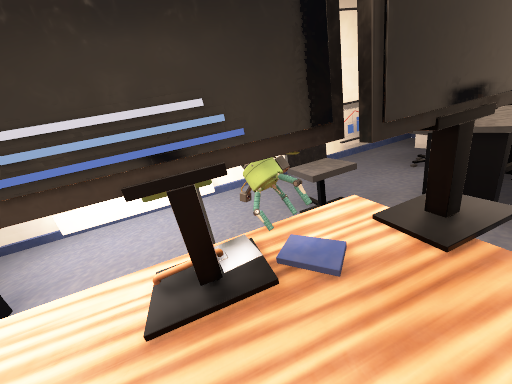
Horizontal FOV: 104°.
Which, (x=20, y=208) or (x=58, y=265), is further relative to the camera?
(x=58, y=265)

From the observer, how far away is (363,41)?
32.2 centimetres

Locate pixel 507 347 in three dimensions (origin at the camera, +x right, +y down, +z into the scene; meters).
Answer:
(0.316, 0.195, 0.254)

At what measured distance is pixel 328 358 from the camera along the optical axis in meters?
0.28

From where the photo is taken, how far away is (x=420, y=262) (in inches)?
15.79

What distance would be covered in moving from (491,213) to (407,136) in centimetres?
511.0

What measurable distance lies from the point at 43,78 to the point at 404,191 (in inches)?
109.40

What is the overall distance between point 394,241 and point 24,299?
9.081 ft

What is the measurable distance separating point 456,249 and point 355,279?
0.23 meters

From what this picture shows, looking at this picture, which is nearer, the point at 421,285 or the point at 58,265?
the point at 421,285

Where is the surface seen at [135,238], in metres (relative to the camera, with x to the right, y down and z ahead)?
(-1.456, 0.562, 2.444)

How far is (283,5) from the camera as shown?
1.117ft

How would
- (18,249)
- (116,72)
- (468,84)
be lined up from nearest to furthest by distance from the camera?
(116,72) → (468,84) → (18,249)

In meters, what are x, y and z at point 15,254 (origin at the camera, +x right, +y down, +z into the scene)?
(-3.191, 0.829, 2.683)

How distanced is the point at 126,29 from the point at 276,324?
502 mm

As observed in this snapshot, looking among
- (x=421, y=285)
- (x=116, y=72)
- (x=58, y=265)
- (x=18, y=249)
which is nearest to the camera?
(x=116, y=72)

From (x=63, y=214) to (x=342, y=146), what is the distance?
4.81 m

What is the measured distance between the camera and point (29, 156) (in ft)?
0.94

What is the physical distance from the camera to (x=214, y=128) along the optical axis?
357mm

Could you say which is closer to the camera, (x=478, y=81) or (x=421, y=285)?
(x=421, y=285)

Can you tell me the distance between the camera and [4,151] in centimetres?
27.6

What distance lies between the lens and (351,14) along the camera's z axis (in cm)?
337.0

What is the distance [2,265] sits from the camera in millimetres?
2449
